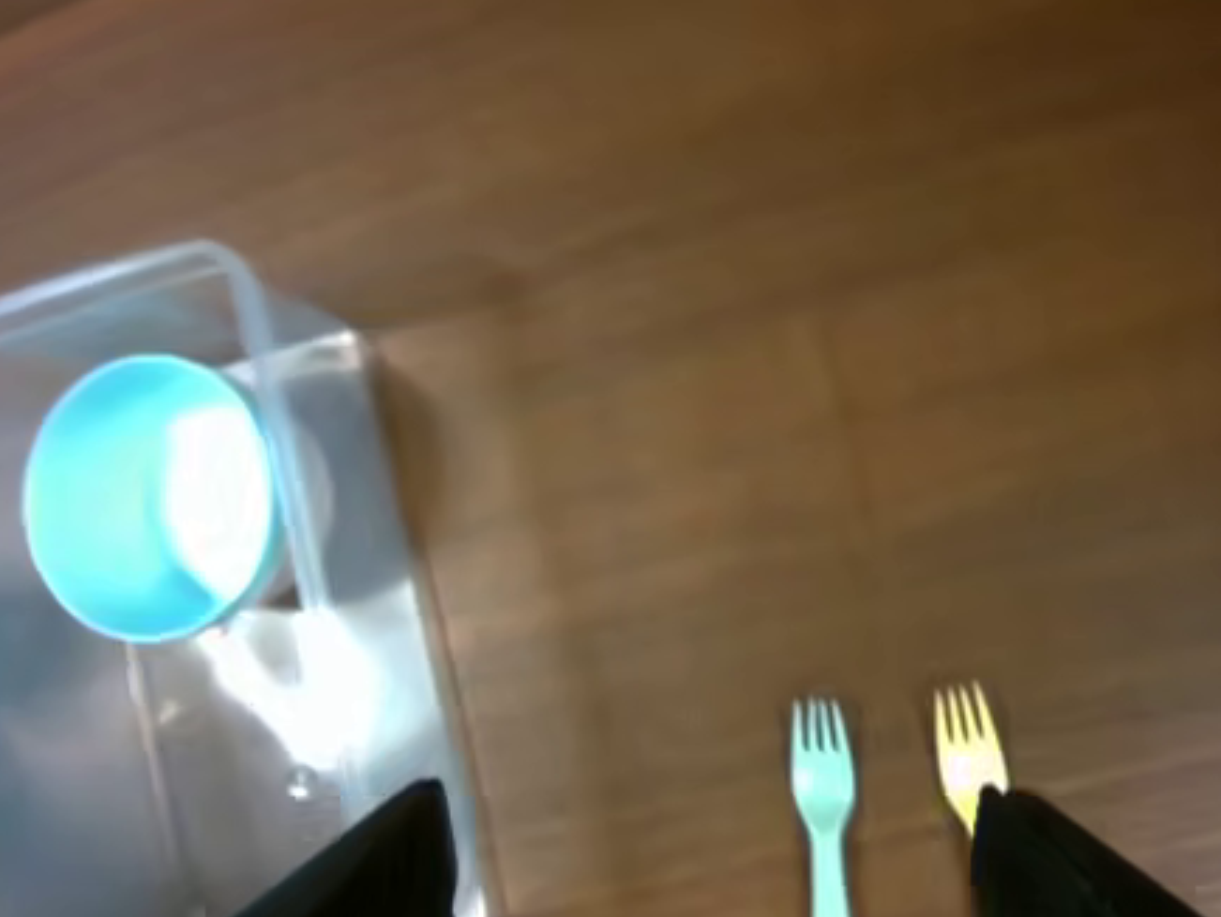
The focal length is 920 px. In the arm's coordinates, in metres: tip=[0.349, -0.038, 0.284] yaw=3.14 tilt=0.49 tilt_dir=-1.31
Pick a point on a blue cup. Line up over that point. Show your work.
Blue cup: pixel (147, 496)
Where the gripper would land: (836, 604)
Offset right in the image ≈ -0.313 m
Offset up in the image ≈ 0.046 m
Image right, in the arm's axes = (cos(yaw), sin(yaw)) = (cos(3.14), sin(3.14)) = (-1.000, 0.002)
Image up, in the arm's axes = (-sin(yaw), cos(yaw)) = (-0.002, -1.000)
Move = offset right × image right + offset up × image up = -0.313 × (-1.000, 0.002) + 0.046 × (-0.002, -1.000) = (0.313, -0.047) m
Goal = tip + move = (0.349, -0.038) + (0.313, -0.047) = (0.662, -0.085) m
Distance to move = √(0.313² + (-0.047)²) = 0.317 m
Lined up before moving (within 0.02 m)? 0.317 ≥ 0.02, so no
